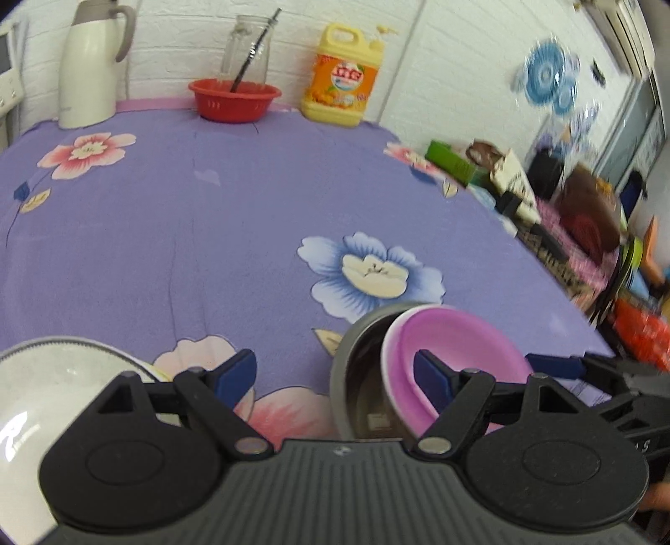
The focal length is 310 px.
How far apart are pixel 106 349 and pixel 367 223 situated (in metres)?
0.288

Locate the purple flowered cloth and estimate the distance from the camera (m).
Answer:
[210,235], 0.256 m

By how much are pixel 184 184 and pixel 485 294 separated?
354 millimetres

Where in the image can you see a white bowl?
[38,403]

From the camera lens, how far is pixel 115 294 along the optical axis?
0.180 metres

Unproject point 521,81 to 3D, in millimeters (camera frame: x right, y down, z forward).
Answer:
(642, -723, 842)

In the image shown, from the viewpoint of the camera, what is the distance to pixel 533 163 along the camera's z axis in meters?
1.193

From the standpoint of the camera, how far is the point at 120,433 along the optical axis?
0.052 m

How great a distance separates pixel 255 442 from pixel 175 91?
72.0 centimetres

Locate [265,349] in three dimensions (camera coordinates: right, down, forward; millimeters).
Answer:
(-52, 46, 195)

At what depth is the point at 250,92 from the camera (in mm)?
488

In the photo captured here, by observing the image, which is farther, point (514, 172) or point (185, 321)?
point (514, 172)

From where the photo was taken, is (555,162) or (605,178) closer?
(555,162)

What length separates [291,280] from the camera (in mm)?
248

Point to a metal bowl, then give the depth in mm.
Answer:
(360, 377), 180 mm

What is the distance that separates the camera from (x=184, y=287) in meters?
0.208

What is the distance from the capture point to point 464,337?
17.5 cm

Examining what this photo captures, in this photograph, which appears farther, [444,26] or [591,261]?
[591,261]

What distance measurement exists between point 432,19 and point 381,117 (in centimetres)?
33.5

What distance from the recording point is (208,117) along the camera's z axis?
0.467 m
